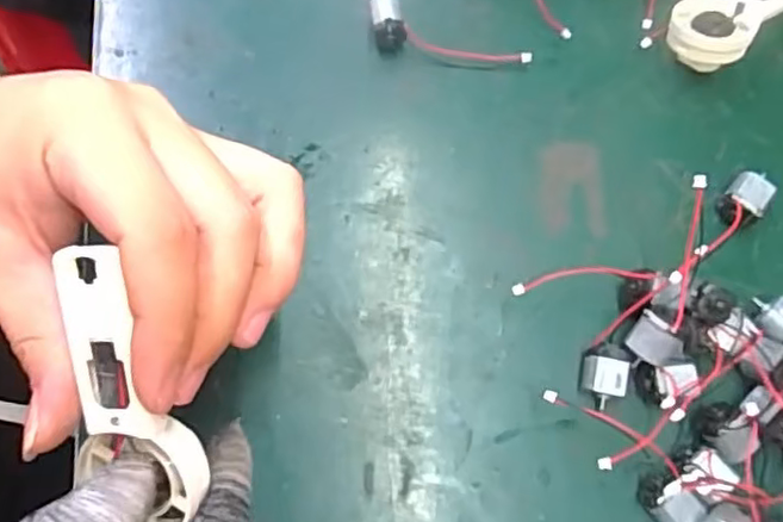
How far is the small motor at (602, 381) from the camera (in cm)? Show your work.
Endpoints: (603, 347), (603, 408)
True span ≈ 2.8 cm
Span in the image = 408 - 347 = 61 px
Focal length ≈ 720 px
Distance = focal length · true span / span in the image = 720 · 2.8 / 61 = 33.0 cm
